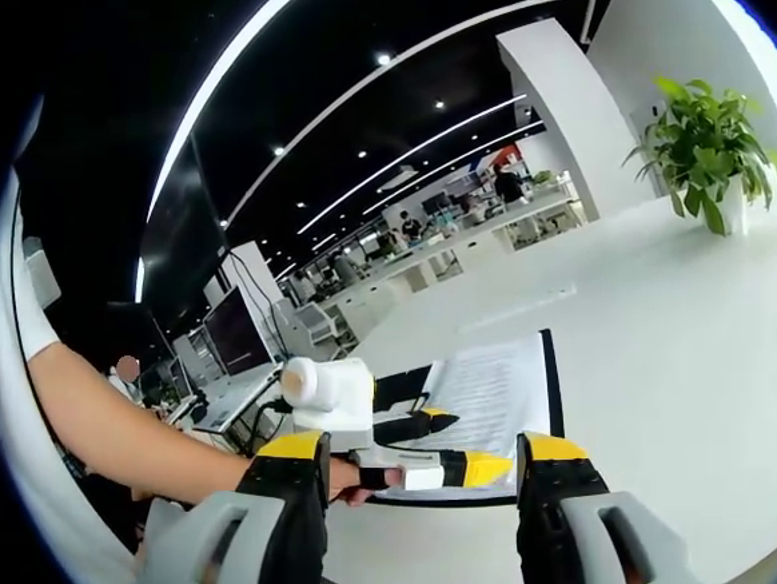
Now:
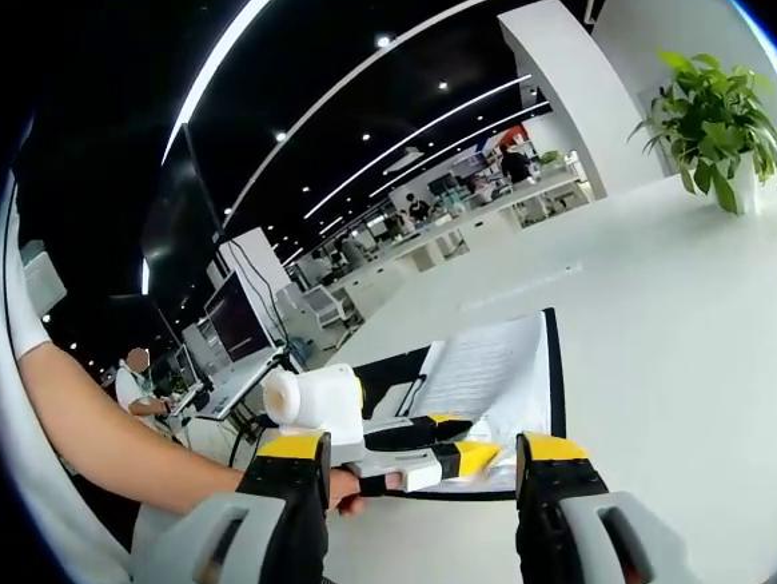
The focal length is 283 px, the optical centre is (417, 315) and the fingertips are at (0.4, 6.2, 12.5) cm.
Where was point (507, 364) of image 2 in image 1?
[507, 382]
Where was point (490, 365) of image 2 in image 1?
[490, 383]
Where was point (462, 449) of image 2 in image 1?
[469, 458]
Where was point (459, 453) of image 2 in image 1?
[466, 461]
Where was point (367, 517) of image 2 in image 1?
[369, 522]
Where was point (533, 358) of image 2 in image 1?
[531, 376]
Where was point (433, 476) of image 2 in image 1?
[434, 479]
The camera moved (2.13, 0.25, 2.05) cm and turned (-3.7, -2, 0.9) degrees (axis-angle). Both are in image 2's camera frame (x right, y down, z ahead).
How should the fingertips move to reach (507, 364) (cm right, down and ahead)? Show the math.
In image 1: (507, 382)
Lens distortion: small
With the camera's turn undone = (507, 382) rotated by (3.7, 2, -0.9) degrees = (518, 362)
Parallax in x = 518 - 507 = 11 px
Pixels from centre = 518 - 417 = 101 px
Depth = (focal length × move right - pixels from centre × move ahead) / parallax = (283 × 2.13 - 101 × 2.05) / 11 = (602.79 - 207.05) / 11 = 395.74 / 11 = 36.0 cm
Right of the camera ≈ 12.0 cm
Down from the camera ≈ 6.5 cm
From the fingertips = (right, down, depth) - fingertips = (12.0, 6.5, 36.0) - (0.4, 6.2, 12.5) = (11.6, 0.3, 23.5) cm
Between the fingers? no
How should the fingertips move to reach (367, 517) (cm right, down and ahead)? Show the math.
In image 1: (369, 522)
Lens distortion: too large to triangulate
Depth by eye ≈ 24.1 cm
Right of the camera ≈ -5.3 cm
Down from the camera ≈ 21.6 cm
From the fingertips = (right, down, depth) - fingertips = (-5.3, 21.6, 24.1) - (0.4, 6.2, 12.5) = (-5.7, 15.4, 11.6) cm
Between the fingers? no
